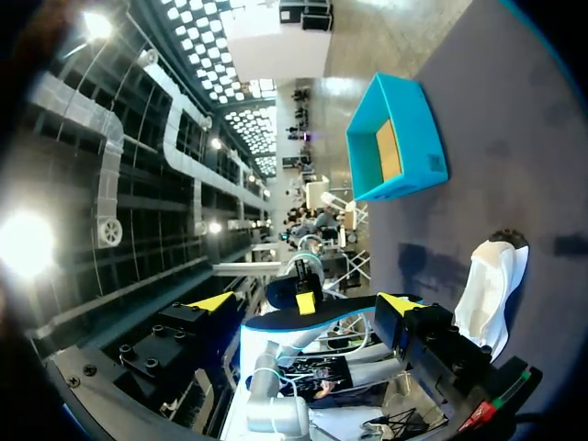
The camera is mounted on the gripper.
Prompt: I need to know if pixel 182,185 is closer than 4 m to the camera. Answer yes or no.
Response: No.

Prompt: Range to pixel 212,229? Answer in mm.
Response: Around 6544 mm.

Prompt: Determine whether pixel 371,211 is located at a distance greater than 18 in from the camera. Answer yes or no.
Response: Yes.

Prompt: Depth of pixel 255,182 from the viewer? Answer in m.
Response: Around 7.615 m.

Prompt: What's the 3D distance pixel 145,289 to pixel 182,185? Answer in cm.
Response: Around 332.1 cm.

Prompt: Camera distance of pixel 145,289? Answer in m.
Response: Around 3.468 m.

